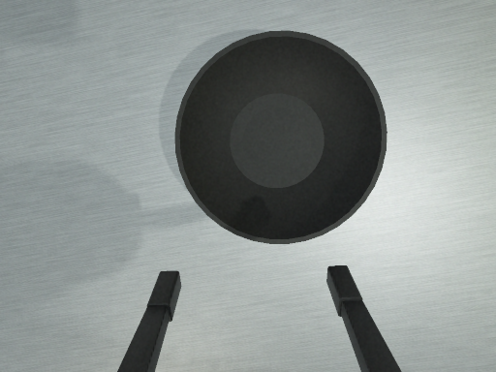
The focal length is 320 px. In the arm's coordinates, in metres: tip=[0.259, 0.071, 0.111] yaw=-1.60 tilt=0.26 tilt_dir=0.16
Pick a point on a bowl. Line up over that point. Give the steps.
Bowl: at (281, 137)
Spot straight below the gripper: (256, 239)
Gap right in the picture ≈ 0.018 m
Gap up in the picture ≈ 0.061 m
Picture right, in the arm's axes = (cos(yaw), sin(yaw)) = (cos(-1.60), sin(-1.60)) = (-0.029, -1.000)
Picture up, in the arm's axes = (-sin(yaw), cos(yaw)) = (1.000, -0.029)
Move = gap right * picture right + gap up * picture up = 0.018 * (-0.029, -1.000) + 0.061 * (1.000, -0.029) = (0.060, -0.020) m
New position = tip + move = (0.259, 0.071) + (0.060, -0.020) = (0.319, 0.051) m
Length of the move = sqrt(0.060^2 + (-0.020)^2) = 0.063 m
Lined up already (within 0.02 m)? 0.063 >= 0.02, so no
